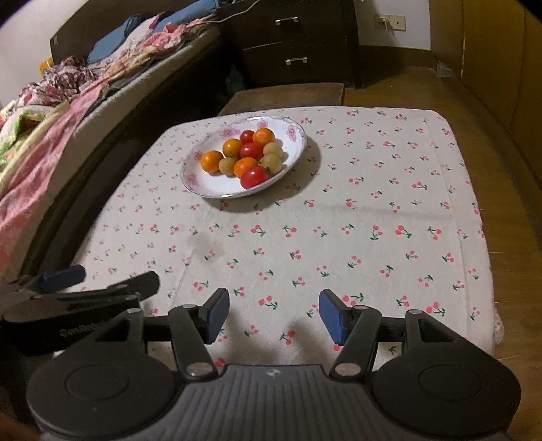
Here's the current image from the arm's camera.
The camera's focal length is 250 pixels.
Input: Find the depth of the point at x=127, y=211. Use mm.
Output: Looks like 378 mm.
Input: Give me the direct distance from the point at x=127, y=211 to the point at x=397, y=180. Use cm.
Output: Roughly 41.4 cm in a straight line.
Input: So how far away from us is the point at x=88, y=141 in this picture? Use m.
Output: It's about 0.385 m away.
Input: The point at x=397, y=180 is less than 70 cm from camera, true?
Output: Yes.
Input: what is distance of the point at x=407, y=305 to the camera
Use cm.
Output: Approximately 20.2 cm.
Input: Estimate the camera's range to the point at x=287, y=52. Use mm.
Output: 875 mm.
